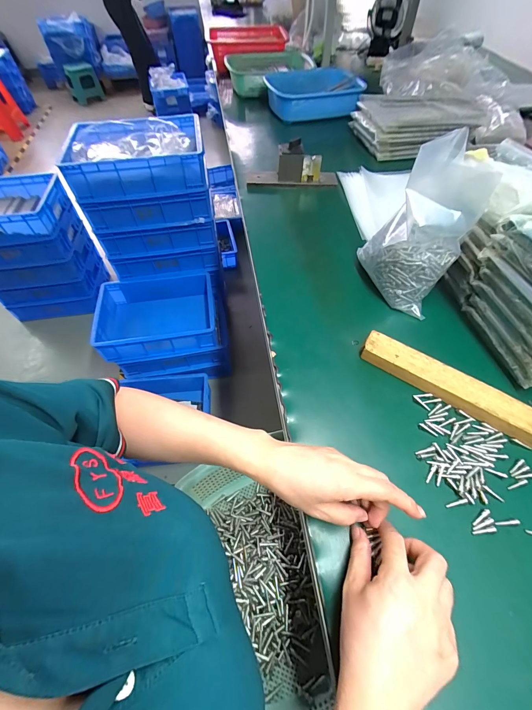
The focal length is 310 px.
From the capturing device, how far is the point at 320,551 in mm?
307

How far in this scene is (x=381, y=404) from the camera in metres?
0.41

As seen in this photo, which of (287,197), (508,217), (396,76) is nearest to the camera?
(508,217)

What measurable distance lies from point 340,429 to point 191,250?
3.112ft

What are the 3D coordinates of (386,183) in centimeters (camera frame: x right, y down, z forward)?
(28.4, -40.4, 72.3)

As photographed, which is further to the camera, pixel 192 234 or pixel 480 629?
pixel 192 234

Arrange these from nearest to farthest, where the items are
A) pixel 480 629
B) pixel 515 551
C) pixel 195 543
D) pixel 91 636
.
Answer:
pixel 91 636, pixel 195 543, pixel 480 629, pixel 515 551

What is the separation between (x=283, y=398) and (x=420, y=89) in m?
0.93

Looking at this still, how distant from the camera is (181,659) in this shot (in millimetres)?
162

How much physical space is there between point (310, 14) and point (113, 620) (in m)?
1.71

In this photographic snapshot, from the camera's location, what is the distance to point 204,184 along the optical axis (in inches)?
37.49

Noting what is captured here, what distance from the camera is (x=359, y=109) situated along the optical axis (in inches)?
32.08

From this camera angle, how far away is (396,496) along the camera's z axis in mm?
270

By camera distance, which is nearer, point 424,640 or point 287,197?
point 424,640

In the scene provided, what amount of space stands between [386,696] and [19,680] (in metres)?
0.22

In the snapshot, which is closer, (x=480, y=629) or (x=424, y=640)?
(x=424, y=640)

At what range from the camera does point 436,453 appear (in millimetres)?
362

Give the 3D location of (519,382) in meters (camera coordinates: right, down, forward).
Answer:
(0.339, 0.037, 0.410)

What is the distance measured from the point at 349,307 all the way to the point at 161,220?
789 millimetres

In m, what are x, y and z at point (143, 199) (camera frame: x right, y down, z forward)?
(-0.379, -0.480, 0.951)

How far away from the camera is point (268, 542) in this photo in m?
0.41

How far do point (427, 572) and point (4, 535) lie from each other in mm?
297

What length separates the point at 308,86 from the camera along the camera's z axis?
35.50 inches
